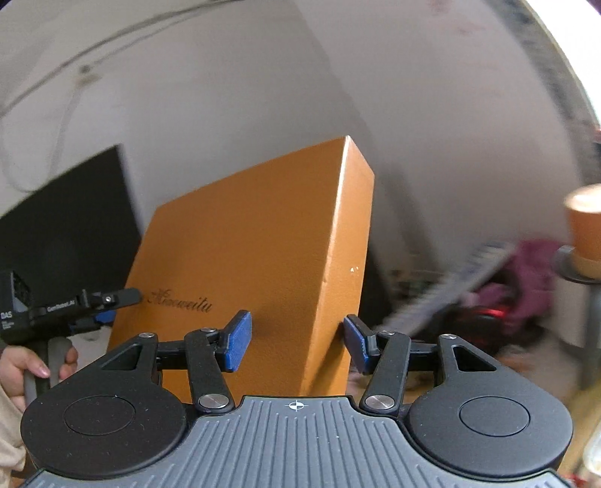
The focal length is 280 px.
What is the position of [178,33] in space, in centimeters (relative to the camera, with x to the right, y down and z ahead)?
(-45.8, -85.2, 78.8)

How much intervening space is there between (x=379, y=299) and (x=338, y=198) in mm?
539

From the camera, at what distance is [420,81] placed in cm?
55.1

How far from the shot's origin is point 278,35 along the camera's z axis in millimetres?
856

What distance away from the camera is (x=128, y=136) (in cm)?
74.1

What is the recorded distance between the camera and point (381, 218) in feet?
2.843

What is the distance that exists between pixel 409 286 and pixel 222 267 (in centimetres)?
61.7

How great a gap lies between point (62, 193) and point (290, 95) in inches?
29.32

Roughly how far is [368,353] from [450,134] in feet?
2.116

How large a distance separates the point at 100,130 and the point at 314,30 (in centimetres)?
84.4

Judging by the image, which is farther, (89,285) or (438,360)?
(89,285)

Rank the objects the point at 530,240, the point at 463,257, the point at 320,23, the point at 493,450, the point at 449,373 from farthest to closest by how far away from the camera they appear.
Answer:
1. the point at 320,23
2. the point at 463,257
3. the point at 530,240
4. the point at 449,373
5. the point at 493,450

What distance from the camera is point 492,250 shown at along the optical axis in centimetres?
52.0

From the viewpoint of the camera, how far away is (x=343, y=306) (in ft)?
0.466

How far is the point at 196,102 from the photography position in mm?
789

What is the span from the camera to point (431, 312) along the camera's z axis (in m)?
0.495

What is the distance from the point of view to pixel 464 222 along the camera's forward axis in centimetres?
61.7

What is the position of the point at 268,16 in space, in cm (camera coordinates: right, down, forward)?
(-11.4, -96.2, 85.4)

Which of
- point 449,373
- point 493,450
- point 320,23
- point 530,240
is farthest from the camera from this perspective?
point 320,23

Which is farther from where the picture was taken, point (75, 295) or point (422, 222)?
point (422, 222)

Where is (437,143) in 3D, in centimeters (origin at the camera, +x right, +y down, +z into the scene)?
(35.0, -26.8, 59.9)

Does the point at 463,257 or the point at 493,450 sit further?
the point at 463,257

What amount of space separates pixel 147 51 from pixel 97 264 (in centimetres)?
85.0
